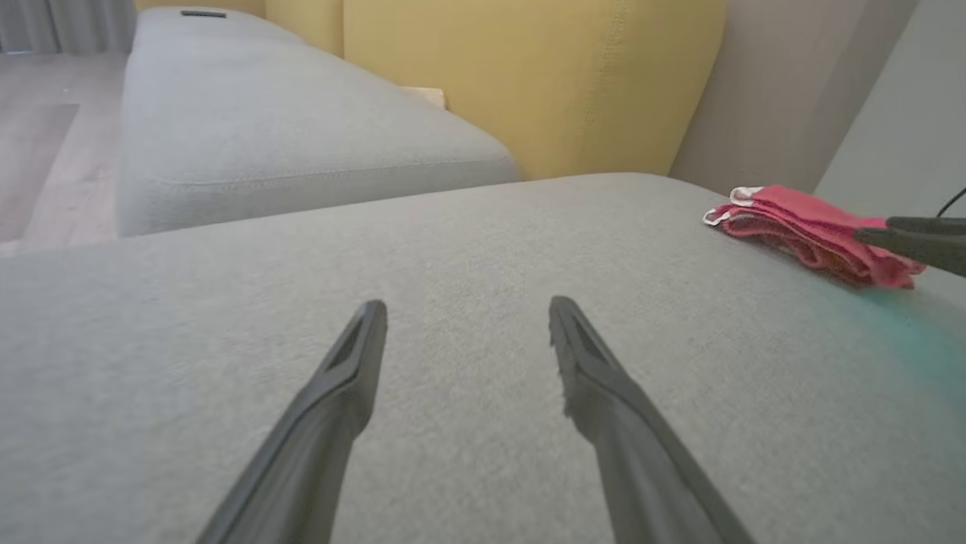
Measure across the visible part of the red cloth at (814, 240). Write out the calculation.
Physical size ≈ 5.7 cm
Edges: (805, 265), (829, 204)
Size in the image = √((829 - 805)² + (265 - 204)²) = 66 px
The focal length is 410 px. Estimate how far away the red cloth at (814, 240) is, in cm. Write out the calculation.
Distance from the camera = focal length · physical size / size in the image = 410 · 5.7 / 66 = 35.4 cm
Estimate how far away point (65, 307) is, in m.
0.200
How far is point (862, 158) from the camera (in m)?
0.778
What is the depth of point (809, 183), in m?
0.809
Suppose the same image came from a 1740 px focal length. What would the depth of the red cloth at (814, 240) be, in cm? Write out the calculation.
Distance from the camera = focal length · physical size / size in the image = 1740 · 5.7 / 66 = 150.3 cm
